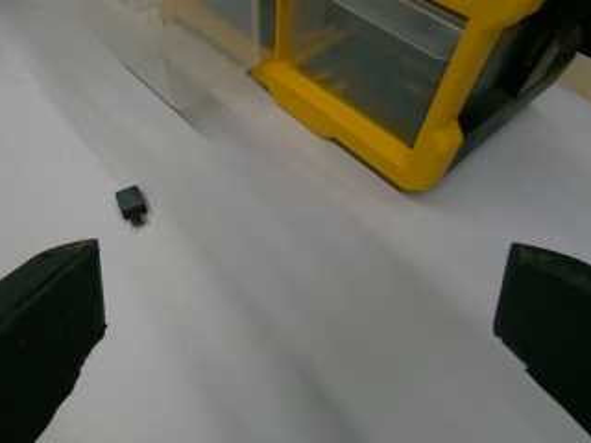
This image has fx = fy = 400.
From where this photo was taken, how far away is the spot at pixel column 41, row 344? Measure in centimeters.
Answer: 6.3
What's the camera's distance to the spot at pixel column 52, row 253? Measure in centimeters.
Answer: 7.5
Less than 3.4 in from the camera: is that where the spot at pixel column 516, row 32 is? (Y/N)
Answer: N
